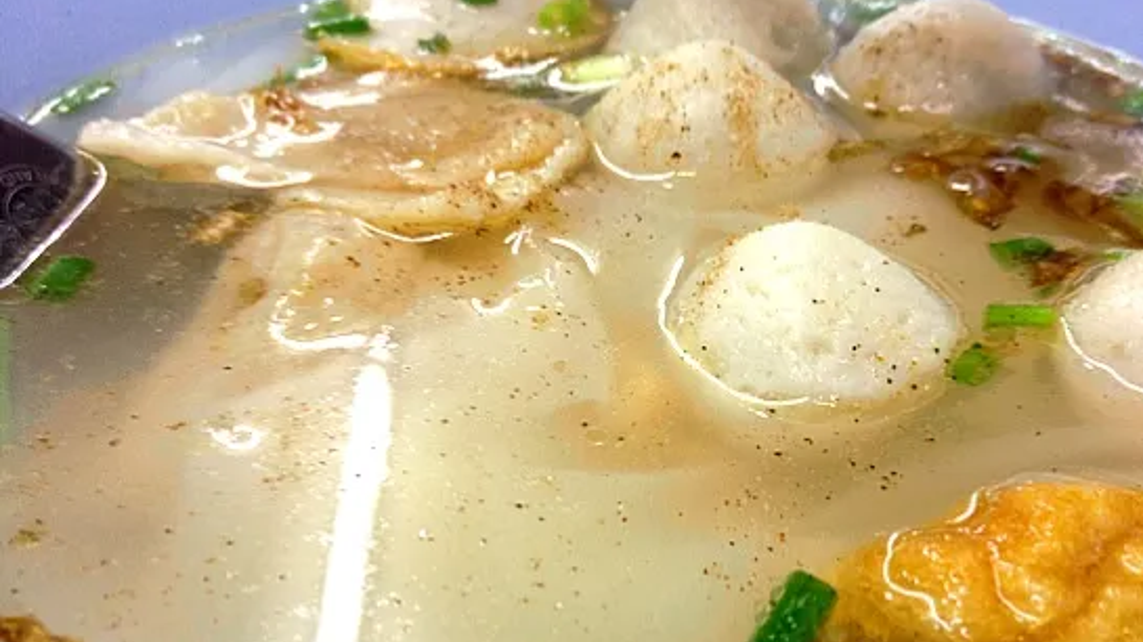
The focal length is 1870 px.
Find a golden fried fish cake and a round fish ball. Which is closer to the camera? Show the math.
Golden fried fish cake: at (1072, 588), depth ≈ 17.0 cm
Round fish ball: at (812, 319), depth ≈ 19.7 cm
Depths: 17.0 < 19.7
Answer: golden fried fish cake
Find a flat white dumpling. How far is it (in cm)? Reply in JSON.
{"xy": [361, 150], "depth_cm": 23.8}
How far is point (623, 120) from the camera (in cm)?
23.8
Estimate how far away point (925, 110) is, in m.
0.25
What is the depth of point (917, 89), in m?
0.25
